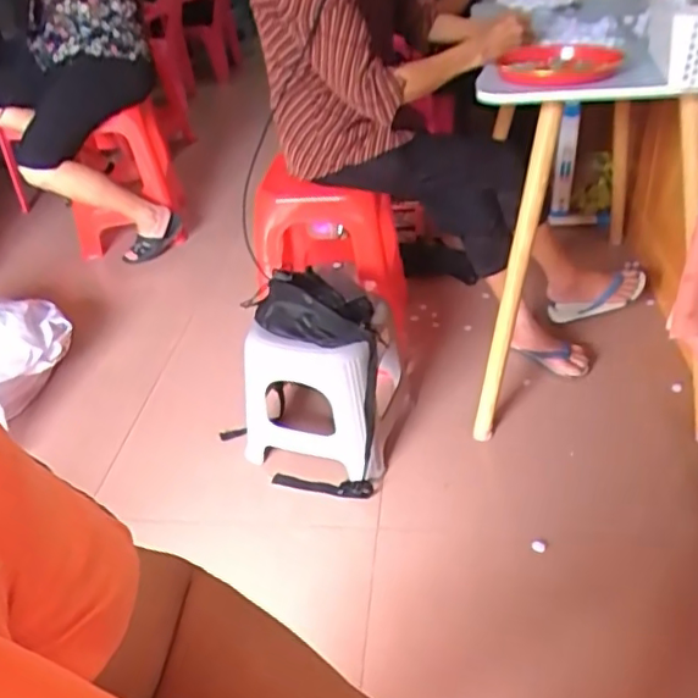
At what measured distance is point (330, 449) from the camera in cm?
137.6

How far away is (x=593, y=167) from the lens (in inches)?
91.15

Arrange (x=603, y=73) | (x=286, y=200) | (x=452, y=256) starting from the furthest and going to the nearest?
1. (x=452, y=256)
2. (x=286, y=200)
3. (x=603, y=73)

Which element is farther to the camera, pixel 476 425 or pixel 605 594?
pixel 476 425

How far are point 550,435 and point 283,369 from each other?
2.046 feet

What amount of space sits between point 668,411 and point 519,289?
443 millimetres

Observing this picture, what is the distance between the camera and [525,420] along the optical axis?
1.567 m

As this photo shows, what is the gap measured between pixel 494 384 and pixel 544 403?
0.573 feet

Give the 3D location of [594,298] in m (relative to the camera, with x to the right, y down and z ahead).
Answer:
(0.613, -0.126, 1.699)

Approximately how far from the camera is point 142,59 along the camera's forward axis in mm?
1905

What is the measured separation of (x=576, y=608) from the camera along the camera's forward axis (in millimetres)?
1313

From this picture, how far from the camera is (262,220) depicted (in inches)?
59.04

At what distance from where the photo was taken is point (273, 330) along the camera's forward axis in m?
1.315

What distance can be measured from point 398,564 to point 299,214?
0.761 metres

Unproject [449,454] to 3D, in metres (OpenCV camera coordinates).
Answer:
(0.222, 0.233, 1.505)

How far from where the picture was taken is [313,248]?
1947mm

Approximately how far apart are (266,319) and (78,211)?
3.973ft

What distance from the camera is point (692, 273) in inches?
45.87

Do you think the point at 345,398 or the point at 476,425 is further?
the point at 476,425

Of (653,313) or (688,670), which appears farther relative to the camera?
(653,313)

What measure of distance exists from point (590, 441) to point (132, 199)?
58.06 inches

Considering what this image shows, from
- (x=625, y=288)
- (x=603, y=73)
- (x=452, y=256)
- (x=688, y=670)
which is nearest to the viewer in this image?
(x=603, y=73)

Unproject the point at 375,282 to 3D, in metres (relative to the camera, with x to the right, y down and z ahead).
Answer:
(0.063, -0.159, 1.628)
